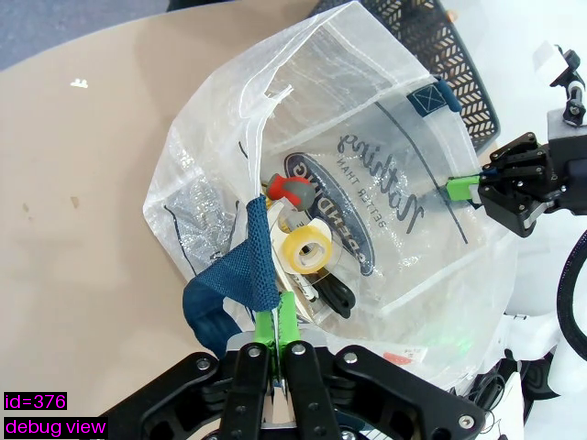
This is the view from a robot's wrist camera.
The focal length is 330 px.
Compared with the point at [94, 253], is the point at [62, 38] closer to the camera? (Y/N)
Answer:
N.
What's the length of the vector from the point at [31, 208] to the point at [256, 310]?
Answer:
Estimated: 322 mm.
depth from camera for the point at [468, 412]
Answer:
Somewhere near 76 mm.
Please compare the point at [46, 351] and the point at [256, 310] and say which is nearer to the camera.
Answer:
Pretty sure it's the point at [256, 310].
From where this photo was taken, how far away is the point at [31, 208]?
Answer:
The camera is 281 mm from the point at [31, 208].
